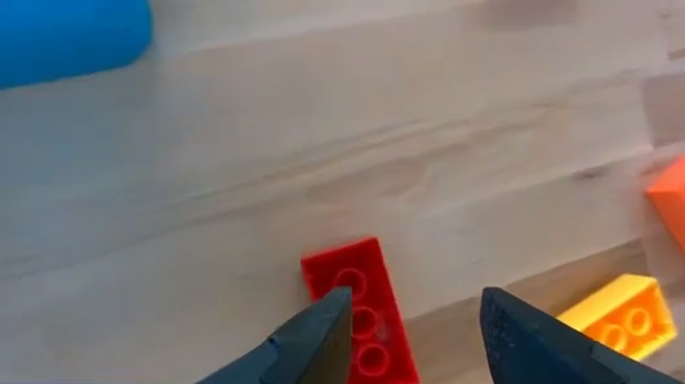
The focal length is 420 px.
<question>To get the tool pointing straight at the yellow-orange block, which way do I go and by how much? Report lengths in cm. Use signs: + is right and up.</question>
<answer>+10, -5</answer>
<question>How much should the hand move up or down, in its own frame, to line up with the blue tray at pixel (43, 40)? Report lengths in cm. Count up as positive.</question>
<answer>+7</answer>
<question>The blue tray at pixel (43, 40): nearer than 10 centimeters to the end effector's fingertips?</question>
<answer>No.</answer>
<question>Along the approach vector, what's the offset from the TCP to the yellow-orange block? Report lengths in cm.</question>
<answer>8</answer>
